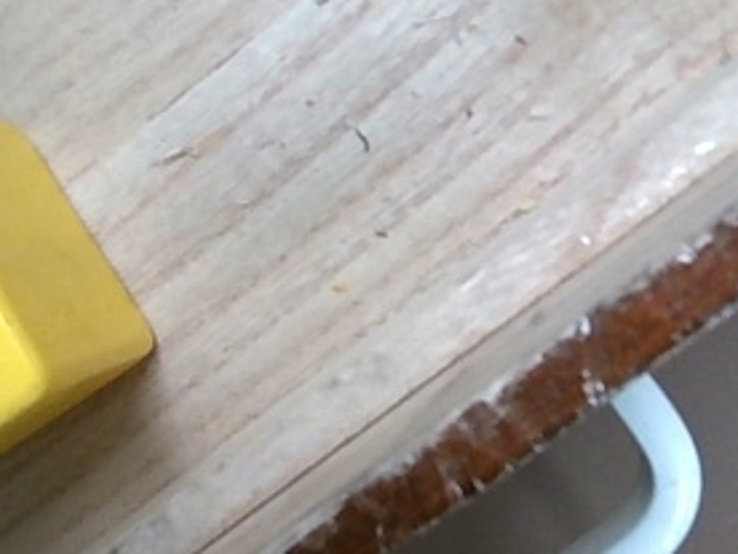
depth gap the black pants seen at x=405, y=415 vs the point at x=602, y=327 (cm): not found
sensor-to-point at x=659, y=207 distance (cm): 15
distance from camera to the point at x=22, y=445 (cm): 20
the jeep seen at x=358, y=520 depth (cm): not in the image
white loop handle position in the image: x=602, y=552
